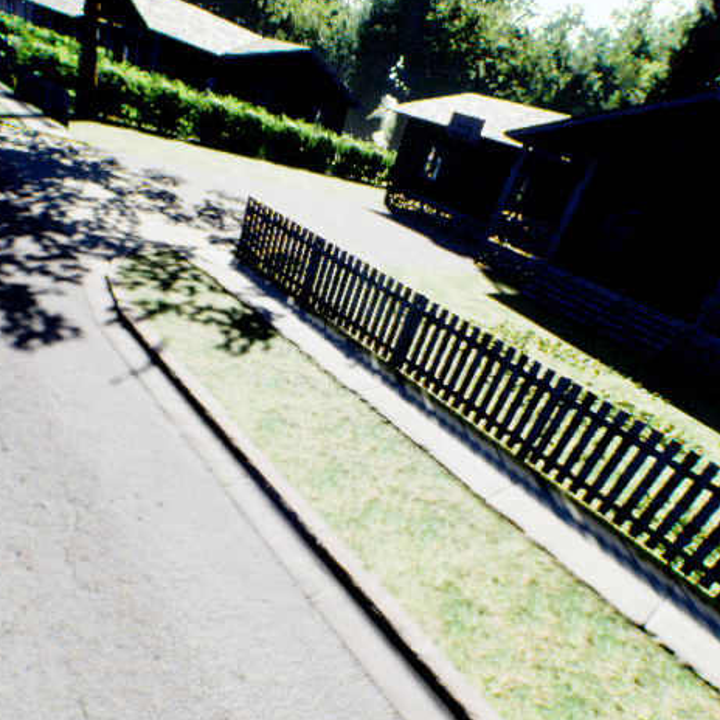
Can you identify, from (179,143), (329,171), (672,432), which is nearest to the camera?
(672,432)

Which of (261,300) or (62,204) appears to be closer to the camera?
(261,300)

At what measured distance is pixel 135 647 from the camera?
294cm

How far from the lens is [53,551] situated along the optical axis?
10.9 feet

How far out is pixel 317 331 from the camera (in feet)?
27.2

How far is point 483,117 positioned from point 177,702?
28114 millimetres

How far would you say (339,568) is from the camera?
397cm

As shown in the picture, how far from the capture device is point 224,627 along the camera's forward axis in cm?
325

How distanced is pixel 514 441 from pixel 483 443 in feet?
1.46

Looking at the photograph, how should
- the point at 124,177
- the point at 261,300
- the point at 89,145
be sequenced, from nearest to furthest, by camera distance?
the point at 261,300 < the point at 124,177 < the point at 89,145

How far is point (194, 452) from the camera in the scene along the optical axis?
4.76m

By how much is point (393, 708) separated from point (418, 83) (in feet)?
302

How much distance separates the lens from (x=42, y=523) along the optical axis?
3498 millimetres

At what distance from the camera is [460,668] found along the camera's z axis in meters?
3.45

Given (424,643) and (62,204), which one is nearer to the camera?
(424,643)

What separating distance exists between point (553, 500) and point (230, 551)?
3.90m

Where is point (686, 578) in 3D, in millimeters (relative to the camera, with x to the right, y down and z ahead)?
(3601, 2422, 5531)

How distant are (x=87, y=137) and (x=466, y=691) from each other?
21185 millimetres

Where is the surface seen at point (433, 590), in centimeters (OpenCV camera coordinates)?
(60, 191, 402)

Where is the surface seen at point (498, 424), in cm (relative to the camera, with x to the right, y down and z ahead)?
(190, 90, 690)

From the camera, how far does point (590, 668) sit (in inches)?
151

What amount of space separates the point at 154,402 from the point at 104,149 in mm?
15623

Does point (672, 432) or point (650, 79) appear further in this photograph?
point (650, 79)
